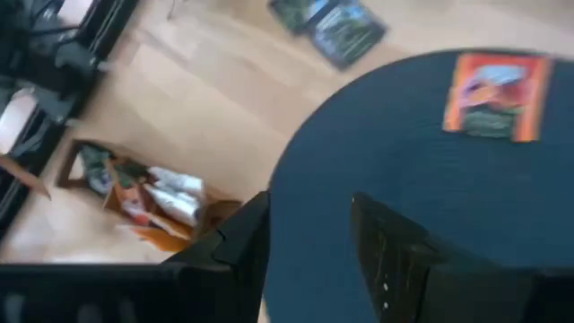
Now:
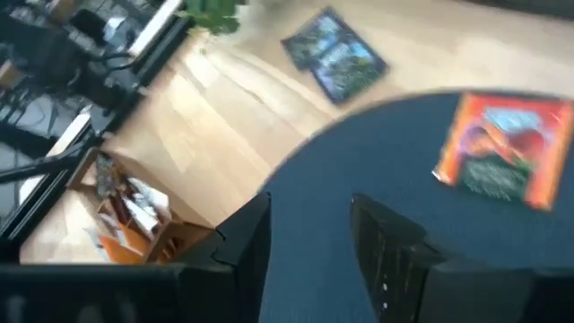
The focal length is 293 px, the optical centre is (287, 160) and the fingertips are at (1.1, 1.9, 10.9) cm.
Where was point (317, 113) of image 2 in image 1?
[322, 78]
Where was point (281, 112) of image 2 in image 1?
[283, 79]
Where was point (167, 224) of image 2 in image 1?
[206, 206]
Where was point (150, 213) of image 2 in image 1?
[186, 198]
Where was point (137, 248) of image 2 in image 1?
[183, 234]
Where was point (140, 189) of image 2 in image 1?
[162, 177]
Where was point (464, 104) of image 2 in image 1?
[461, 62]
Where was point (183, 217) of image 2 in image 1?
[216, 196]
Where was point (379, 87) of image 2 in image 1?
[381, 49]
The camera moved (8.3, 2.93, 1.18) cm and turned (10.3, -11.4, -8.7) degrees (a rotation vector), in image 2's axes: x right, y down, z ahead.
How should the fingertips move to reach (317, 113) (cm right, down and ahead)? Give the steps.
In image 1: (322, 78)
Lens distortion: small
With the camera's turn undone = (322, 78) rotated by (-10.3, 11.4, 8.7) degrees = (390, 141)
Shift in x = 390 - 317 = 73 px
Pixels from centre = 390 - 287 = 103 px
Depth = (focal length * move right - pixels from centre * move ahead) / shift = (293 * 8.3 - 103 * 1.18) / 73 = (2431.9 - 121.54) / 73 = 2310.36 / 73 = 31.6 cm
Right of the camera = (x - centre x) * depth / focal length = (317 - 287) * 31.6 / 293 = 3.2 cm
Down from the camera = (y - centre y) * depth / focal length = (113 - 160) * 31.6 / 293 = -5.1 cm
Offset = (right, down, depth) - fingertips = (3.2, -5.1, 31.6) - (1.1, 1.9, 10.9) = (2.1, -7.0, 20.7) cm
Between the fingers? no
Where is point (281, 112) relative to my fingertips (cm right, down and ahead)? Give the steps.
In image 1: (283, 79)
Lens distortion: small
With the camera's turn undone = (283, 79) rotated by (-10.3, 11.4, 8.7) degrees = (349, 137)
Shift in x = 349 - 281 = 68 px
Pixels from centre = 349 - 287 = 62 px
Depth = (focal length * move right - pixels from centre * move ahead) / shift = (293 * 8.3 - 62 * 1.18) / 68 = (2431.9 - 73.16) / 68 = 2358.74 / 68 = 34.7 cm
Right of the camera = (x - centre x) * depth / focal length = (281 - 287) * 34.7 / 293 = -0.7 cm
Down from the camera = (y - centre y) * depth / focal length = (112 - 160) * 34.7 / 293 = -5.7 cm
Offset = (right, down, depth) - fingertips = (-0.7, -5.7, 34.7) - (1.1, 1.9, 10.9) = (-1.8, -7.6, 23.8) cm
Between the fingers? no
